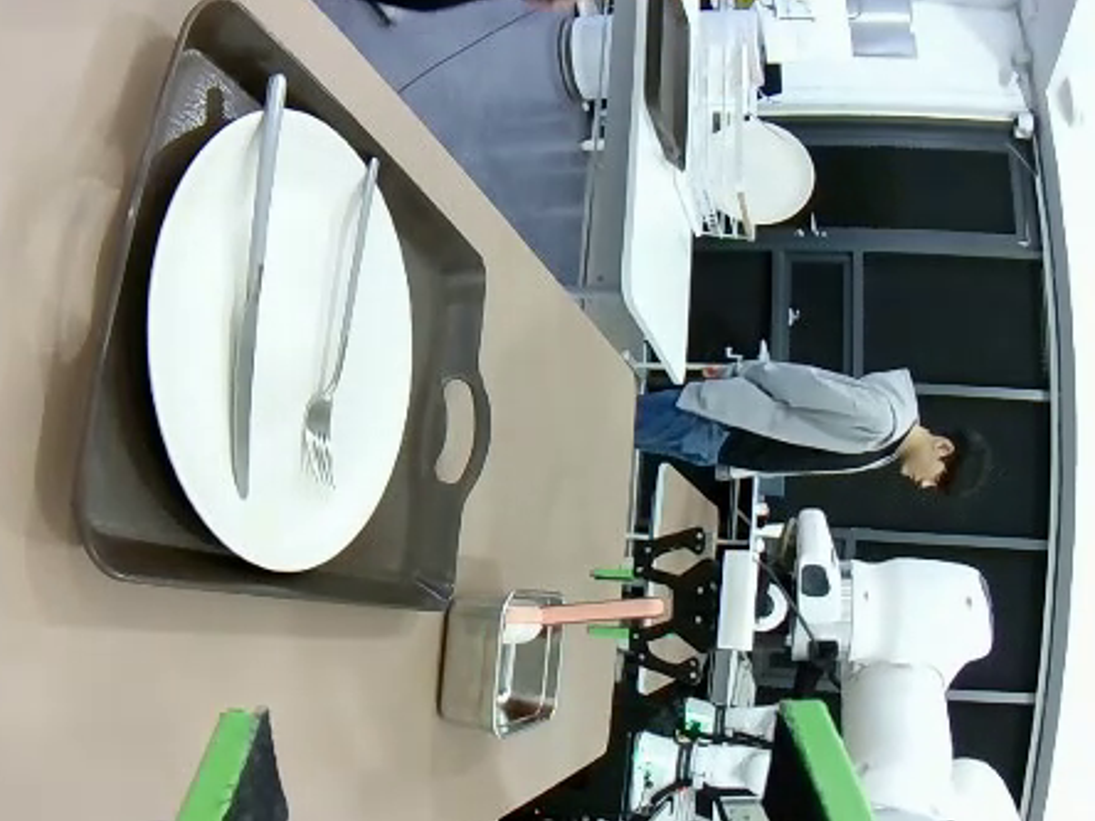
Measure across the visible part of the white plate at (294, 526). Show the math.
True size: about 23.9 cm
Opposite edges: (279, 136), (279, 570)
Apparent size = 570 - 136 = 434 px
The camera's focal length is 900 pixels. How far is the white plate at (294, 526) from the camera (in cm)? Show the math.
Depth = focal length * true size / apparent size = 900 * 23.9 / 434 = 49.6 cm
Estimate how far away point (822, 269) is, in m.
4.391
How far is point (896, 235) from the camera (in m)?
4.230
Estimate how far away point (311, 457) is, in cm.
51.6
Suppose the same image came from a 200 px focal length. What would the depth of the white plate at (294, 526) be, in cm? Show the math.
Depth = focal length * true size / apparent size = 200 * 23.9 / 434 = 11.0 cm
